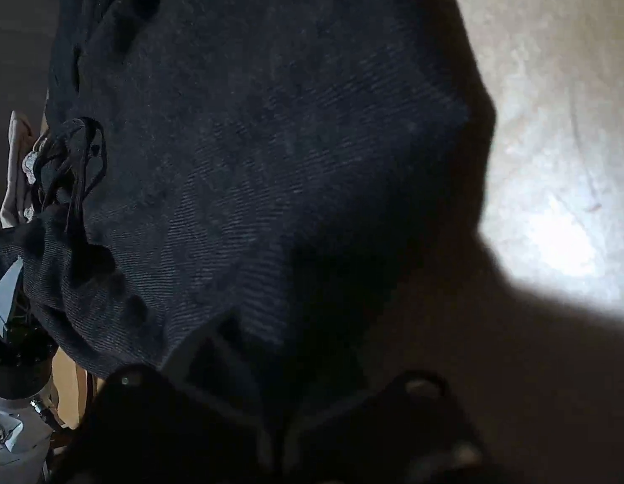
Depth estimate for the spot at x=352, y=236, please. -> Roughly 9.4 centimeters from the viewpoint.
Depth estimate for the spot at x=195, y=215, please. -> Roughly 16.3 centimeters from the viewpoint.
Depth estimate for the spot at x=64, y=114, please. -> Roughly 37.2 centimeters from the viewpoint.
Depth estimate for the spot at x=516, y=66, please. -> Roughly 7.5 centimeters from the viewpoint.
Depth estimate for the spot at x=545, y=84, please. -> Roughly 7.1 centimeters from the viewpoint.
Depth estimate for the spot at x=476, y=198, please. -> Roughly 8.5 centimeters from the viewpoint.
